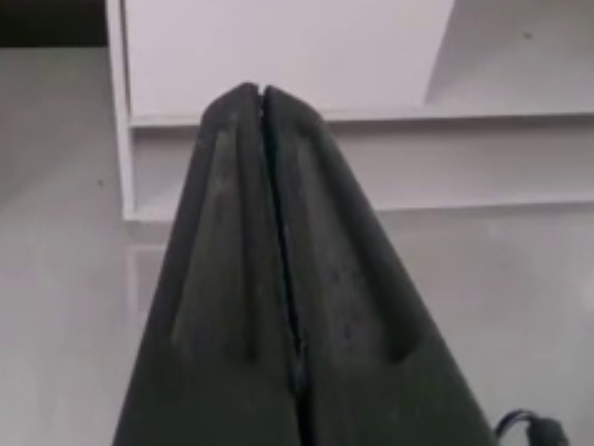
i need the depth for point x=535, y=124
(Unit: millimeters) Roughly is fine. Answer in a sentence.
I'd say 953 millimetres.

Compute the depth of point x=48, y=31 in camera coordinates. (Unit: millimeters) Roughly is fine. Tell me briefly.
1005 millimetres from the camera.

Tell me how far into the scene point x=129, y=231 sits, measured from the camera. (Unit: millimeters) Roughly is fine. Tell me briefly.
Estimated at 878 millimetres.

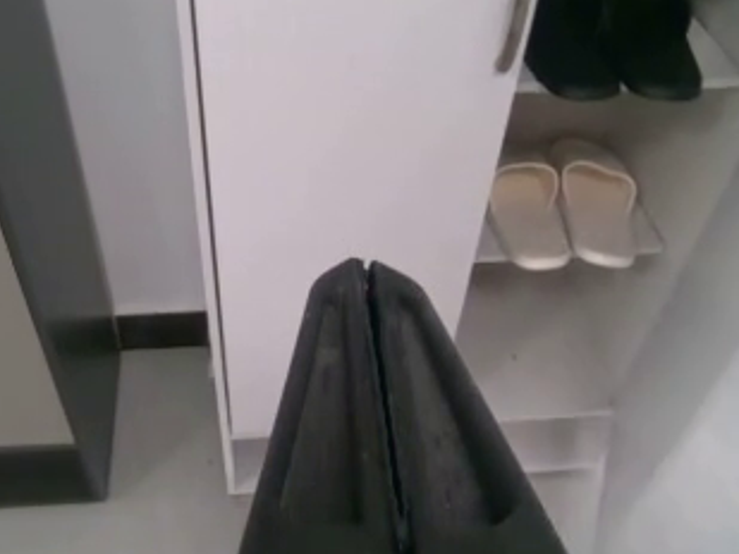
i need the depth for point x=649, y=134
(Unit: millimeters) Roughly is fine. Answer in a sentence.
I'd say 1045 millimetres.

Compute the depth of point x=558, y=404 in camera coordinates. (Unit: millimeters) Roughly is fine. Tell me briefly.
1146 millimetres from the camera.

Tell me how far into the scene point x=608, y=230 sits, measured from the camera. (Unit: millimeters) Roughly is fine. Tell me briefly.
Estimated at 1021 millimetres.

